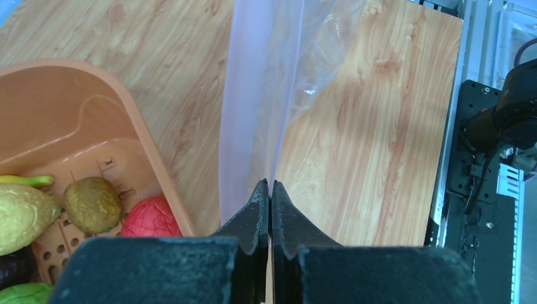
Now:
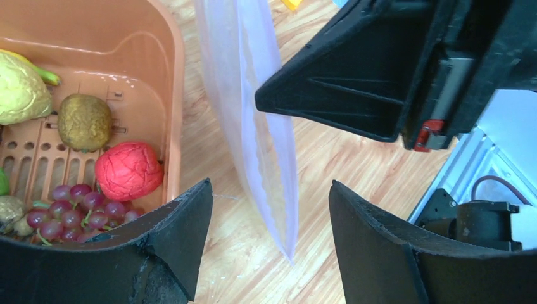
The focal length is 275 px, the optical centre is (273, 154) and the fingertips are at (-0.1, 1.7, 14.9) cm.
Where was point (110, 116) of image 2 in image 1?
[112, 187]
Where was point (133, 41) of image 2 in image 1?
[88, 108]
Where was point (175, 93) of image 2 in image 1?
[143, 140]
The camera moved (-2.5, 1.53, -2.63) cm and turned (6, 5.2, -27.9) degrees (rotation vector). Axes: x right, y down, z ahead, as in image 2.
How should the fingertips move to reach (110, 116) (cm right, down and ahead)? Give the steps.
Match in image 1: (112, 187)
Lens distortion: small
Without the rotation = (112, 187) rotated by (-6, -5.2, 27.9) degrees = (73, 127)
Disparity in x = 73 − 110 = -37 px
Pixels from centre = 73 − 273 = -200 px
Depth = (focal length × move right − pixels from centre × move ahead) / disparity = (275 × (-2.5) − (-200) × (-2.63)) / (-37) = (-687.5 − 526) / (-37) = -1213.5 / (-37) = 32.8 cm
Right of the camera ≈ -19.7 cm
Down from the camera ≈ -4.5 cm
Offset = (right, down, depth) − fingertips = (-19.7, -4.5, 32.8) − (-0.1, 1.7, 14.9) = (-19.6, -6.2, 17.9) cm
If I closed now, would that point be between the fingertips? no
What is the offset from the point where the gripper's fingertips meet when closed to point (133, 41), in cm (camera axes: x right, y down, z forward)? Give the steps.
Match in image 1: (88, 108)
Lens distortion: small
Without the rotation = (88, 108) rotated by (-6, -5.2, 27.9) degrees = (95, 45)
Disparity in x = 95 − 133 = -38 px
Pixels from centre = 95 − 273 = -178 px
Depth = (focal length × move right − pixels from centre × move ahead) / disparity = (275 × (-2.5) − (-178) × (-2.63)) / (-38) = (-687.5 − 468.14) / (-38) = -1155.64 / (-38) = 30.4 cm
Right of the camera ≈ -15.6 cm
Down from the camera ≈ -12.7 cm
Offset = (right, down, depth) − fingertips = (-15.6, -12.7, 30.4) − (-0.1, 1.7, 14.9) = (-15.5, -14.4, 15.5) cm
If I closed now, would that point be between the fingertips? no
